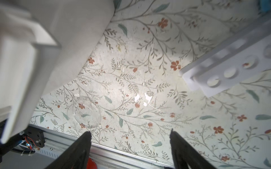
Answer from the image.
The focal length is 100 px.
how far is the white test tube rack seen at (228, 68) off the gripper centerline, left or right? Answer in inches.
right 5.3 in
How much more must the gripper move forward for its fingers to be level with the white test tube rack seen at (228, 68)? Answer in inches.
2.3 in
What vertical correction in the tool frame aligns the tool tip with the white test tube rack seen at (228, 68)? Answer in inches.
up 1.8 in
